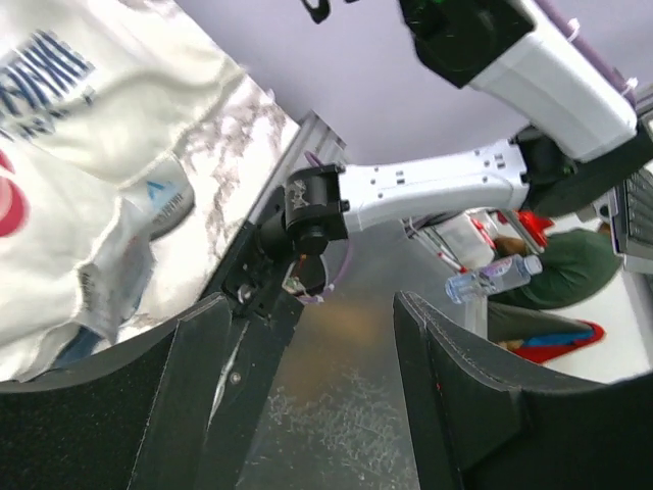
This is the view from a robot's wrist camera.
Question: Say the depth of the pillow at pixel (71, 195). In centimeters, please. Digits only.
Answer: 19.4

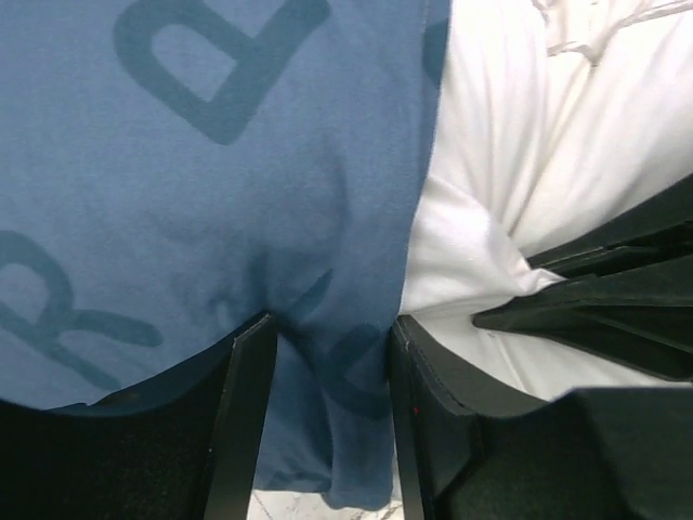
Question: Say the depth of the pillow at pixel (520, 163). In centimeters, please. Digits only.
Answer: 15.1

